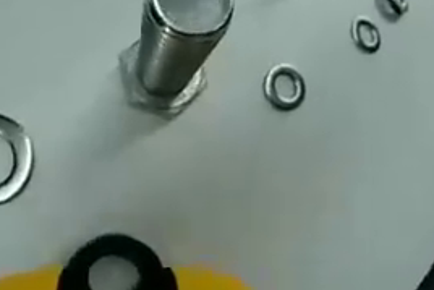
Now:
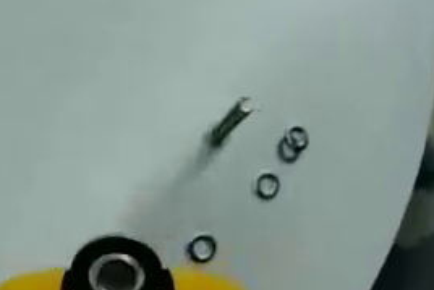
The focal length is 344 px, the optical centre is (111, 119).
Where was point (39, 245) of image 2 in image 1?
[46, 37]
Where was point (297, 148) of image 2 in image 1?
[395, 9]
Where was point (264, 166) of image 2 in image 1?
[362, 12]
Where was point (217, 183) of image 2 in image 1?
[309, 10]
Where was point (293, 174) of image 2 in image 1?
[393, 36]
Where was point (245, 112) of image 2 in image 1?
out of view
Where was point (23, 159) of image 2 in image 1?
out of view
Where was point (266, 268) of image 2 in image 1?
[361, 146]
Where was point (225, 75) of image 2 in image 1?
out of view
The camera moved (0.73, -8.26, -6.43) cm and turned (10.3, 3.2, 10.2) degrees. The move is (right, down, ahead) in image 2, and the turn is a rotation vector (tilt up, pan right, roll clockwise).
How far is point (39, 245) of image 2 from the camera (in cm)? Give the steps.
Same point in image 1: (46, 37)
Lens distortion: too large to triangulate
Estimated depth ≈ 20.3 cm
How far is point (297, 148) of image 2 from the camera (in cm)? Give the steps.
Same point in image 1: (395, 9)
Lens distortion: too large to triangulate
Estimated depth ≈ 22.0 cm
